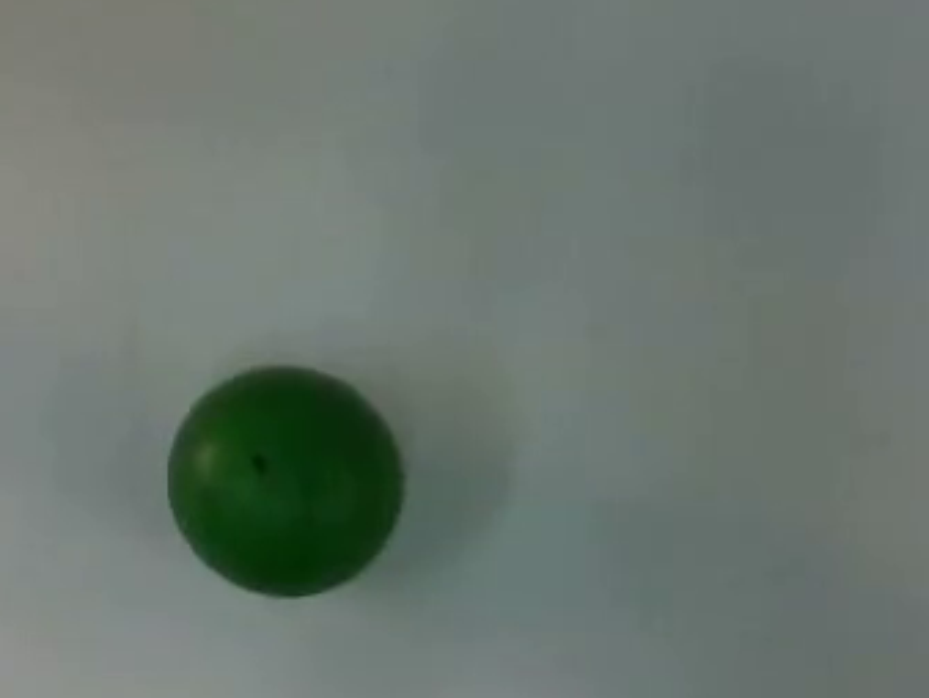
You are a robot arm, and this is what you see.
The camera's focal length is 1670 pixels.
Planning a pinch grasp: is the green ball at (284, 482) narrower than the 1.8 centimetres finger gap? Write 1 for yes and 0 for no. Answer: 0
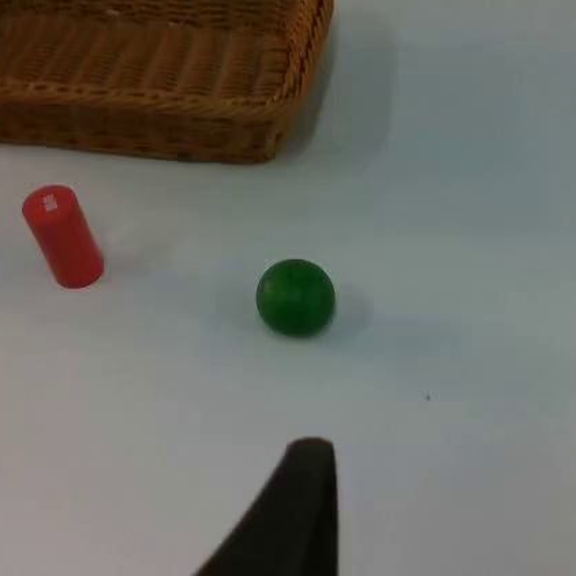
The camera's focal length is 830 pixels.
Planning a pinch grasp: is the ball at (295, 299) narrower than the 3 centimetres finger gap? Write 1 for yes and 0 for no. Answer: 0
